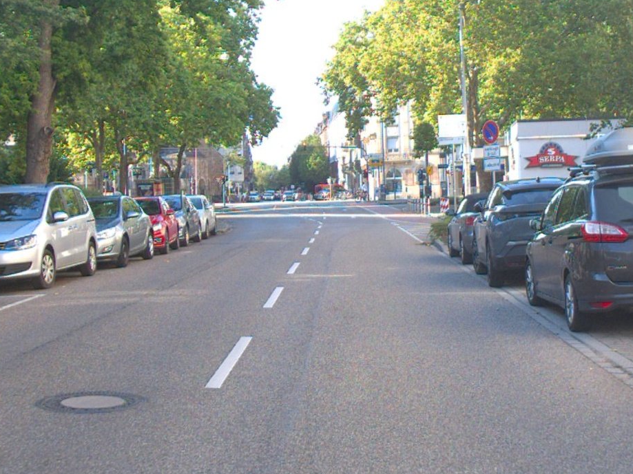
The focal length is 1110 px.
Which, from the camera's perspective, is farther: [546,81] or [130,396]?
[546,81]

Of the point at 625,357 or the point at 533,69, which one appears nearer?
the point at 625,357

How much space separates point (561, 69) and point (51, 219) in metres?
46.6

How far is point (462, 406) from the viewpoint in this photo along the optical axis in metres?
7.93

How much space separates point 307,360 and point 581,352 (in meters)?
2.66

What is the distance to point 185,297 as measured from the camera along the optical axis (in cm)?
1608

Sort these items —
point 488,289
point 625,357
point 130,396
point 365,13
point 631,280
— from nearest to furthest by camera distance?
point 130,396 < point 625,357 < point 631,280 < point 488,289 < point 365,13

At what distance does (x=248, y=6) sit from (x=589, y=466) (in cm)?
2892

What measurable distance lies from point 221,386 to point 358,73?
65.0 metres

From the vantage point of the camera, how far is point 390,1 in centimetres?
6357

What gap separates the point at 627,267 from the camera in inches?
449

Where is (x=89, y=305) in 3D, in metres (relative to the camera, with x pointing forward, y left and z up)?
(15.09, 3.01, -0.87)

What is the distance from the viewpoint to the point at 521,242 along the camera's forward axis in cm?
1712

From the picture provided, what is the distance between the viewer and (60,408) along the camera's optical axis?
7858 mm

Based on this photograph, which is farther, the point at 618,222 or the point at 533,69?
the point at 533,69

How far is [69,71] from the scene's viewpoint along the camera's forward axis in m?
35.2

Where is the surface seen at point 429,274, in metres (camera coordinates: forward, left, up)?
(20.42, -2.08, -0.65)

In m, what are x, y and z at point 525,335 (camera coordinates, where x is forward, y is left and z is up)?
(11.79, -2.23, -1.00)

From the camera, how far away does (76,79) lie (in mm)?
37267

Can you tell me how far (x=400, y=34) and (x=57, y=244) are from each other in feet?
155

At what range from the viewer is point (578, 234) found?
11900 millimetres

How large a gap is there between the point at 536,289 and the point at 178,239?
17343mm

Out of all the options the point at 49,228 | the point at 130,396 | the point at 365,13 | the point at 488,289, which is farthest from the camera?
the point at 365,13
